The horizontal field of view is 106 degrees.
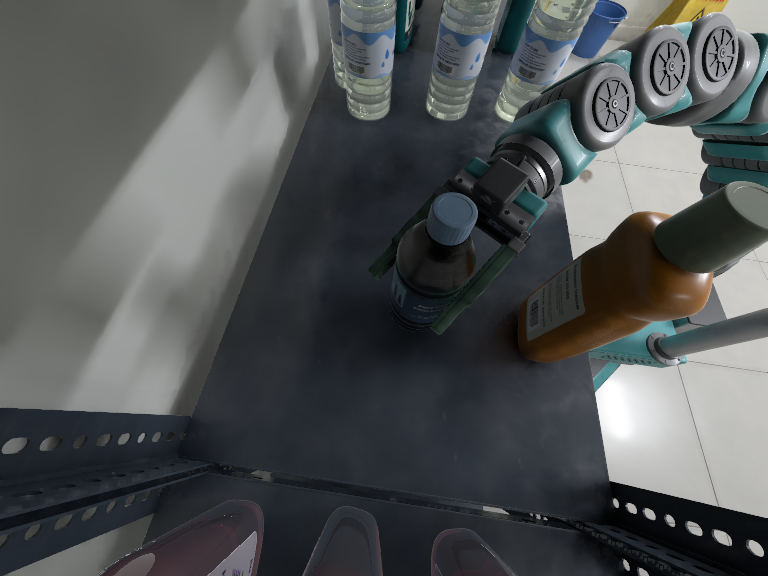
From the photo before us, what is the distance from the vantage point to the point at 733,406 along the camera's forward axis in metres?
1.20

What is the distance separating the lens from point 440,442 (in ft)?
1.04

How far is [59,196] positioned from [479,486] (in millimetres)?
433

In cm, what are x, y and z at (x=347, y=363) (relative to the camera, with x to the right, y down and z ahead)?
(-4.4, 9.1, 34.8)

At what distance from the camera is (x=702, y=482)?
1.07 meters

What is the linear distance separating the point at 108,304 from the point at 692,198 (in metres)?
2.54

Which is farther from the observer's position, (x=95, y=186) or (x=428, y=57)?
(x=428, y=57)

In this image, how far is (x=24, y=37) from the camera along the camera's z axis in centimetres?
17.2

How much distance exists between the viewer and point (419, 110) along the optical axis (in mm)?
555

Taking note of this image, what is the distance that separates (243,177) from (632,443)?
5.099 feet

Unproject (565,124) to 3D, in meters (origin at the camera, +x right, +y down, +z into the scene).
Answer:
(0.156, -0.140, 0.249)

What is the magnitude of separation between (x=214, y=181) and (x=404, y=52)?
1.763 ft

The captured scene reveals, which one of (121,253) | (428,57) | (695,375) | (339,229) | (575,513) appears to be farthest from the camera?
(695,375)

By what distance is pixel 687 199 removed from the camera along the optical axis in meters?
1.68

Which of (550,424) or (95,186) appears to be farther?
(550,424)

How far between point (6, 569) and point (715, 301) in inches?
51.92

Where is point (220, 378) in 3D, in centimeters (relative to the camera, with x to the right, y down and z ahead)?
(-18.8, 10.4, 33.5)

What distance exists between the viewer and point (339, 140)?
1.675 ft

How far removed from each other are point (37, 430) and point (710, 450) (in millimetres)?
1830

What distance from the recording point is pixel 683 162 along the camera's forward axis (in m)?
1.81

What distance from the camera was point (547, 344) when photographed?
30.6cm

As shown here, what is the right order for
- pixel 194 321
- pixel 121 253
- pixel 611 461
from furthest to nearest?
pixel 611 461
pixel 194 321
pixel 121 253

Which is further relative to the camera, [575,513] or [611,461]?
[611,461]
